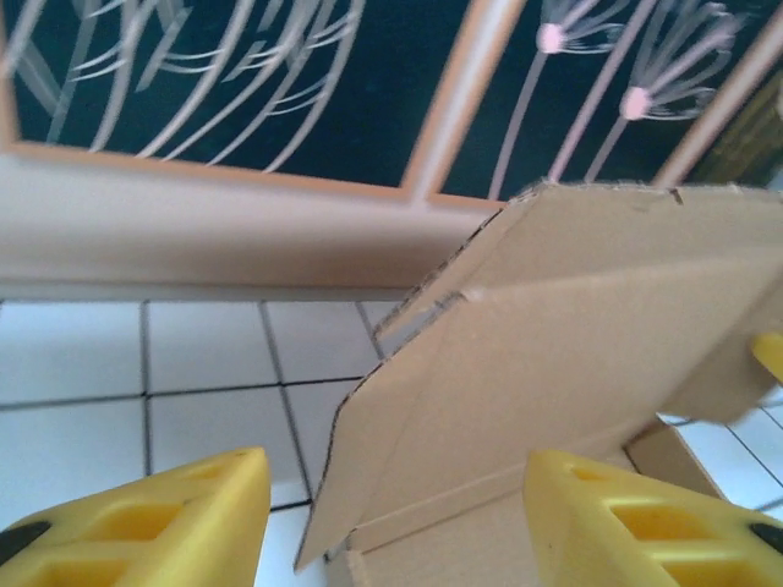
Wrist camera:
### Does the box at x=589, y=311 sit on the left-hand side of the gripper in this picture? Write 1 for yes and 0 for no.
0

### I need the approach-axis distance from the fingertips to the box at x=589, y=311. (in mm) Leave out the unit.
113

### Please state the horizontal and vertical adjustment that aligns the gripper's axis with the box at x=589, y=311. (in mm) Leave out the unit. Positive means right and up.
83, -25

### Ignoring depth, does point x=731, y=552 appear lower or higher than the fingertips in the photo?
lower

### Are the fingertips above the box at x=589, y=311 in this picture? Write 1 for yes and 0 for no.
0

